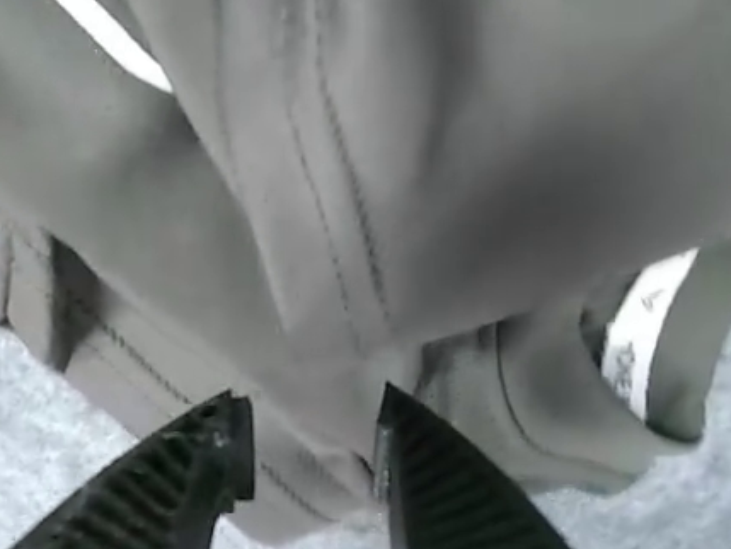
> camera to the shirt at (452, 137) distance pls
Estimated at 0.131m.
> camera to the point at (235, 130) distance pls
Estimated at 0.128m.
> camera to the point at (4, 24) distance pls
Estimated at 0.122m.
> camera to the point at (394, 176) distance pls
Estimated at 0.133m.
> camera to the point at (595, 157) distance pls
Estimated at 0.134m.
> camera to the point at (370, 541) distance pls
Estimated at 0.208m.
